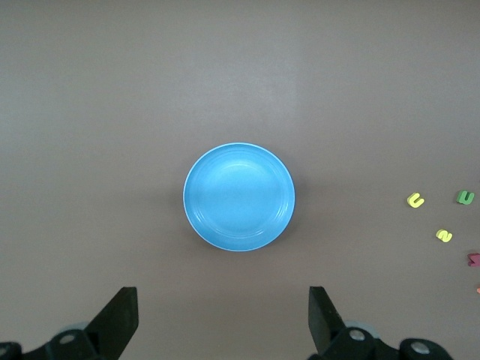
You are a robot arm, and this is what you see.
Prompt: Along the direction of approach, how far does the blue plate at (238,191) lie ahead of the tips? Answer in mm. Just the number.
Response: 372

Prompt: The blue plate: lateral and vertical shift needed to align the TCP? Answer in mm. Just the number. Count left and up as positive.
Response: [-3, 14]

